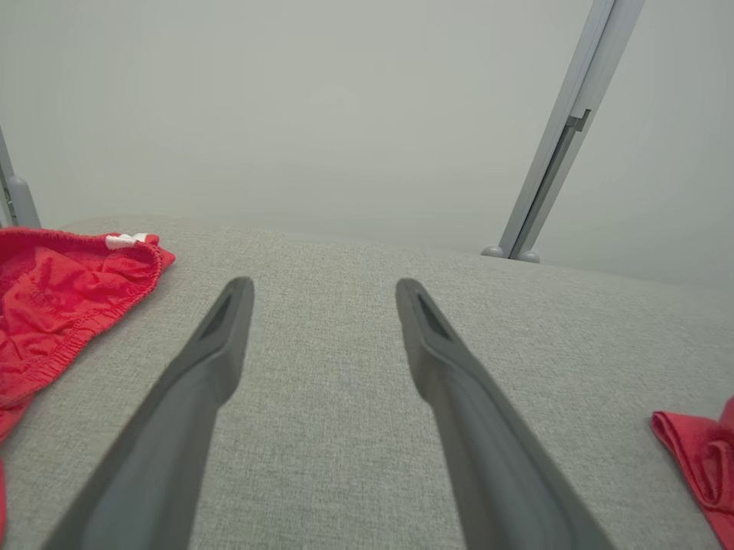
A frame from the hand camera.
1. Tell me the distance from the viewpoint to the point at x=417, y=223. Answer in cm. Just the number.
70.7
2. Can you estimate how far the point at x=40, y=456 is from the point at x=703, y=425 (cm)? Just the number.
36.4
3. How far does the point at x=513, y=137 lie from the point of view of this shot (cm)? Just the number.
62.2
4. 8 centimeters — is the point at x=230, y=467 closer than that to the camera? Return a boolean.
False
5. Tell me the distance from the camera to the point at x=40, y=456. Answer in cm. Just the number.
16.7
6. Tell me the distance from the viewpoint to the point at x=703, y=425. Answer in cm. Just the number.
23.0
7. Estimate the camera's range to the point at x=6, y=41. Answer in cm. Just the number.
53.5
